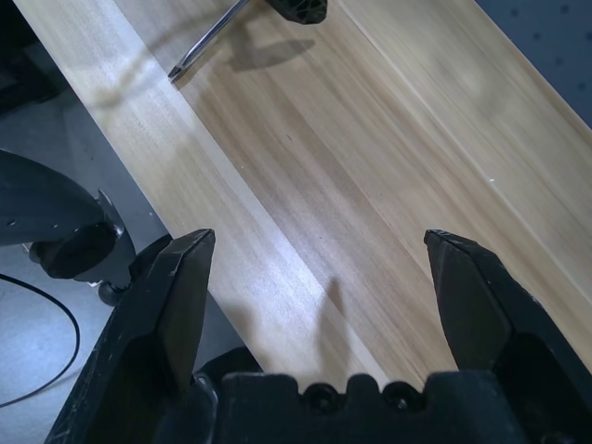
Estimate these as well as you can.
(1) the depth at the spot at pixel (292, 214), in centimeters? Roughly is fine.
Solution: The range from the camera to the spot at pixel (292, 214) is 22cm.
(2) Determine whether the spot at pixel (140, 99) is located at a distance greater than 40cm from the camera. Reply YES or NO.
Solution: NO
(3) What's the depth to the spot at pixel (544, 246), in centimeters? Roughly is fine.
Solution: The range from the camera to the spot at pixel (544, 246) is 24cm.
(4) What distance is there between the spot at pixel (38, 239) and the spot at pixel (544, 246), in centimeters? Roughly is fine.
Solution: Going straight from the spot at pixel (38, 239) to the spot at pixel (544, 246) covers 44cm.
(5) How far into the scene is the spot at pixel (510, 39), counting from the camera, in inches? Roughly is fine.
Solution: The spot at pixel (510, 39) appears at a camera distance of 11in.
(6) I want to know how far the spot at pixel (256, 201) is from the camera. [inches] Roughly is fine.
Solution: The spot at pixel (256, 201) lies at roughly 9in from the camera.
